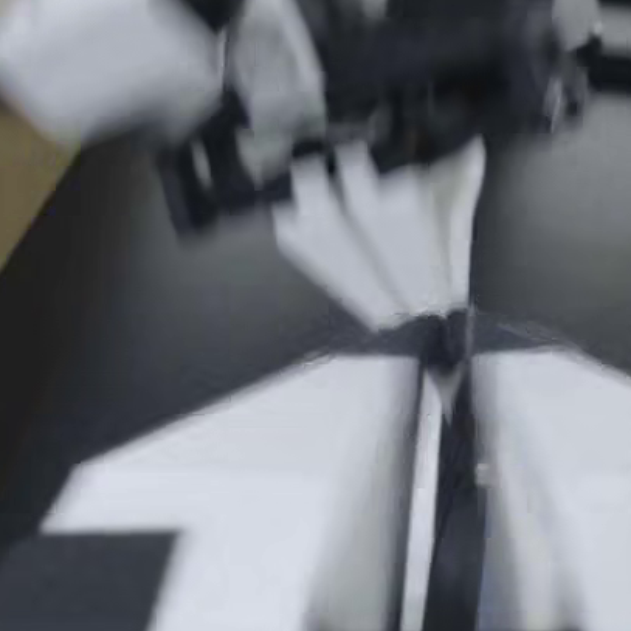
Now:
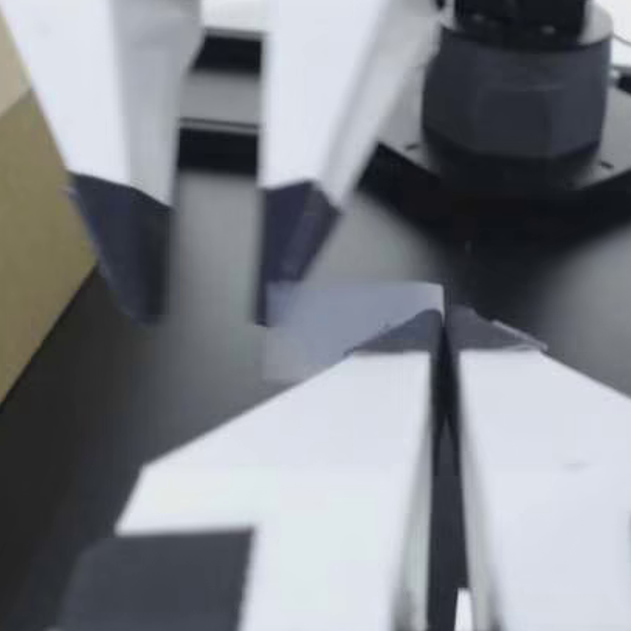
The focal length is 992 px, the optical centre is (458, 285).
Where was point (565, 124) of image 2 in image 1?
[517, 8]
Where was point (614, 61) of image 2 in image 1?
out of view
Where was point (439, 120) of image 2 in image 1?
[402, 4]
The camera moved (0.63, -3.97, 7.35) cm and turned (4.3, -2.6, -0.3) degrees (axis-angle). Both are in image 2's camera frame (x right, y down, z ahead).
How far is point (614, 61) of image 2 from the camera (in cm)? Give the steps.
In image 1: out of view, so can't triangulate
Estimated depth ≈ 83.5 cm
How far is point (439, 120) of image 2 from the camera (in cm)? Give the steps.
In image 1: (402, 4)
Lens distortion: small
With the camera's turn undone = (402, 4) rotated by (-4.3, 2.6, 0.3) degrees = (449, 83)
Parallax in y = 83 - 120 = -37 px
Pixels from centre = 83 - 285 = -202 px
Depth = (focal length × move down - pixels from centre × move ahead) / parallax = (992 × (-3.97) - (-202) × 7.35) / (-37) = (-3938.24 - (-1484.7)) / (-37) = -2453.54 / (-37) = 66.3 cm
